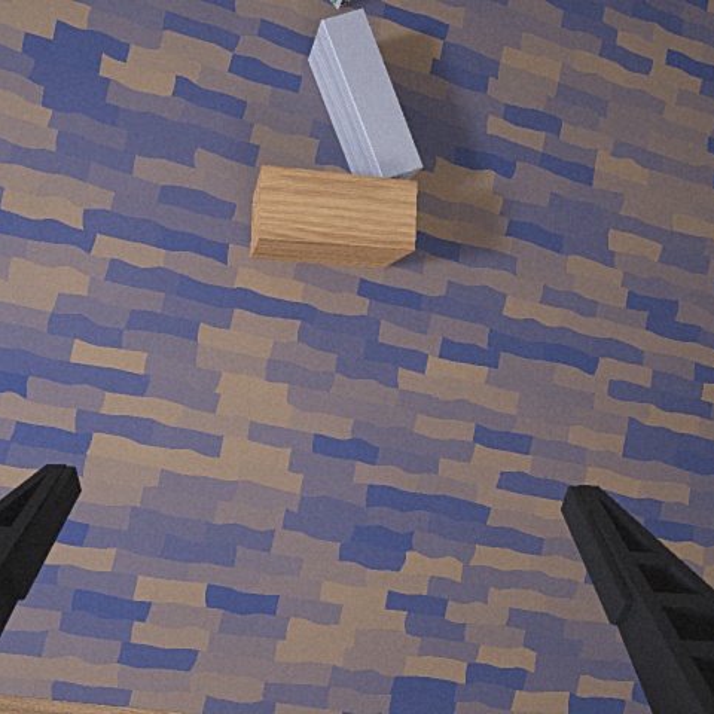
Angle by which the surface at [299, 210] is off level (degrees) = 0
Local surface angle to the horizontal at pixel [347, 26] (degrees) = 0
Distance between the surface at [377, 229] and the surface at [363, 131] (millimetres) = 75
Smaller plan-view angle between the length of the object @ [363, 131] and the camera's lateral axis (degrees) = 68
